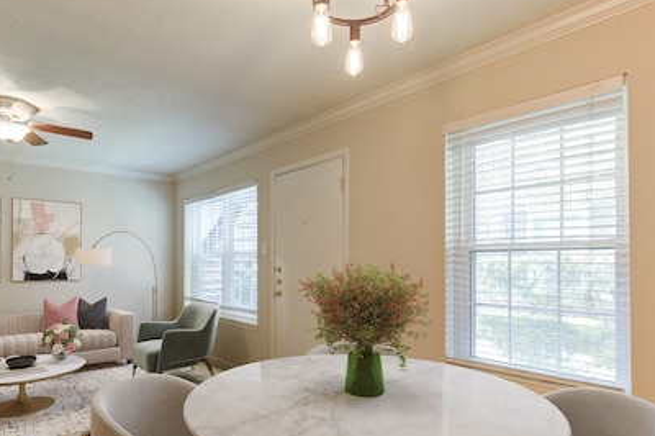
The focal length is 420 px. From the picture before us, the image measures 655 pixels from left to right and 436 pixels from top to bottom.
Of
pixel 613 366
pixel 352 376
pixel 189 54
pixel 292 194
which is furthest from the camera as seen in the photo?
pixel 292 194

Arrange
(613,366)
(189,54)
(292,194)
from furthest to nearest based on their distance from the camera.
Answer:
(292,194) > (189,54) > (613,366)

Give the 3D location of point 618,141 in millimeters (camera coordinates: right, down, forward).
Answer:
(1384, -348, 2177)

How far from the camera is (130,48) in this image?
98.7 inches

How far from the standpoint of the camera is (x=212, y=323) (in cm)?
407

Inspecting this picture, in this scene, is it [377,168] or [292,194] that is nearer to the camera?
[377,168]

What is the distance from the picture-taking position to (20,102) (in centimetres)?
313

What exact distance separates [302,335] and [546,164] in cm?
229

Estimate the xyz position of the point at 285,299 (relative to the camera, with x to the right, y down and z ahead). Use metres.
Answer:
(-0.41, 0.78, 3.86)

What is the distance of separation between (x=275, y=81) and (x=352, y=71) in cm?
142

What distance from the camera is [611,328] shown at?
210 cm

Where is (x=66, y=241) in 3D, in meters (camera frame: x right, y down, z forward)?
(-3.23, 0.31, 4.94)

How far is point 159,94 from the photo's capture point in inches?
123

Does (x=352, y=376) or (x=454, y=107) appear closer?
(x=352, y=376)

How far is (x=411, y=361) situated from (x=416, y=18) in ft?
5.71

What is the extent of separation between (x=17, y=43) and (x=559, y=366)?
3.49 meters

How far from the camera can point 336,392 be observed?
1391 mm

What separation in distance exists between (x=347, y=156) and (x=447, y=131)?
0.88 meters

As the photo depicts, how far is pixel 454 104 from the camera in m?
2.78

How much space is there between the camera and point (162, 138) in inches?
164

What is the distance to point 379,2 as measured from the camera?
7.10ft

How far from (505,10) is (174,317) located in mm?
5280

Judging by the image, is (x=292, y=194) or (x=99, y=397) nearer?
(x=99, y=397)
